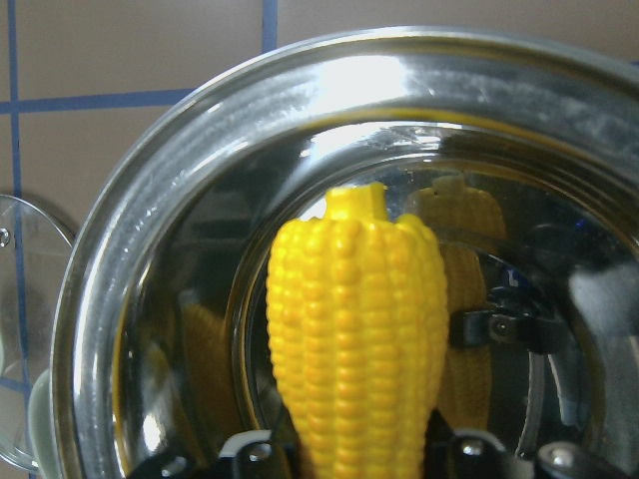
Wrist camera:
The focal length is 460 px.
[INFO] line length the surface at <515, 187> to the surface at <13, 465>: 47.5 cm
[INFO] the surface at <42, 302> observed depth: 37.7 cm
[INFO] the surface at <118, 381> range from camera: 17.2 cm
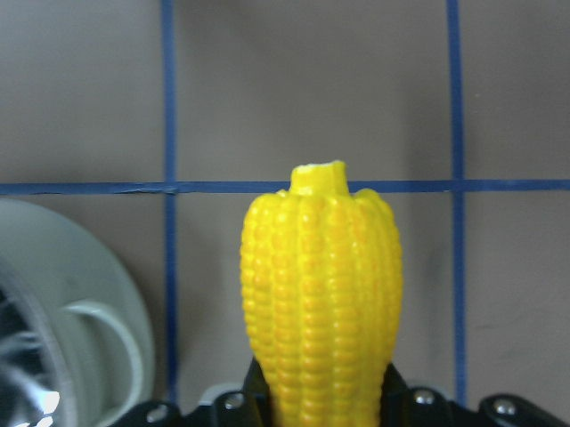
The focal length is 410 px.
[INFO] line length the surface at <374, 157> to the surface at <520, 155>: 12.0 cm
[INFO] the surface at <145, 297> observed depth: 35.2 cm
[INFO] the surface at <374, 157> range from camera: 34.5 cm
